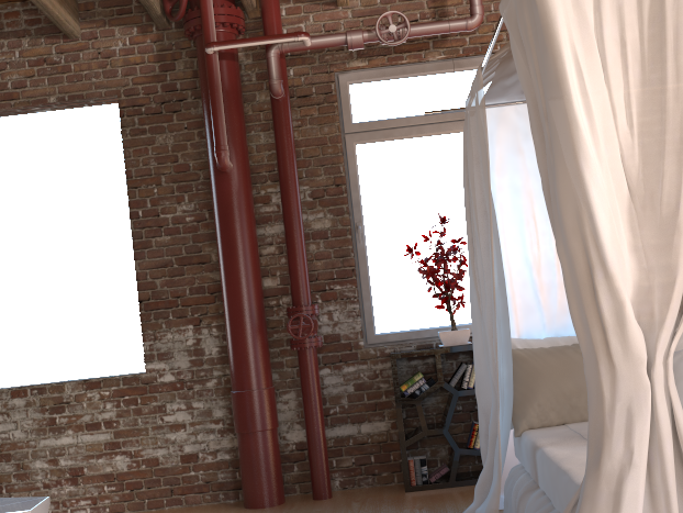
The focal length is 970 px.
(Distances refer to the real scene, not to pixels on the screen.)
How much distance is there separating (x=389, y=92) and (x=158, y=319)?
2090mm

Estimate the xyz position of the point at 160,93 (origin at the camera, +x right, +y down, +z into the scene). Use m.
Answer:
(-1.17, -1.05, 6.34)

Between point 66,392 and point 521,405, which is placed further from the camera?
point 66,392

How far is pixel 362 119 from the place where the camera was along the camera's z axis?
250 inches

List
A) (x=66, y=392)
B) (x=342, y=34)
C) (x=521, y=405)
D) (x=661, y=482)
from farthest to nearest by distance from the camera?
1. (x=66, y=392)
2. (x=342, y=34)
3. (x=521, y=405)
4. (x=661, y=482)

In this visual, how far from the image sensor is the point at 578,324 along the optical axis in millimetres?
2764

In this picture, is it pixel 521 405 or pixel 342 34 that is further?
pixel 342 34

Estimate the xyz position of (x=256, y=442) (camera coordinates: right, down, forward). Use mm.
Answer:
(-510, 1129, 5871)

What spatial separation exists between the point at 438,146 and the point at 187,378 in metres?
2.21

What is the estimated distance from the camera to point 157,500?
20.3 ft

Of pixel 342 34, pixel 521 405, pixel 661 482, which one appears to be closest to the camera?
pixel 661 482

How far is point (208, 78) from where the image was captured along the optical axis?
5855mm

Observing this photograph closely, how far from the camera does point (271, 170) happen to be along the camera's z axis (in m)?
6.27

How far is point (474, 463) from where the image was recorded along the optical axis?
6.10 meters

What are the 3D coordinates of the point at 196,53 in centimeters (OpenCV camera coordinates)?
(-94, -131, 634)

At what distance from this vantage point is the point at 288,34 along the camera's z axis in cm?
574

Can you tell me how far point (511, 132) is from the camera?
4.91 metres

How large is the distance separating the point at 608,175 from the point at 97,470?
4.53 meters

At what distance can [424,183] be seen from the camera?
20.7 feet

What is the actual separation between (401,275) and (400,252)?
15 cm

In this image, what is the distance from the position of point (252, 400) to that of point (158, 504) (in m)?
1.00

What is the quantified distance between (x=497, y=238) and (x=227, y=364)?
2455 mm
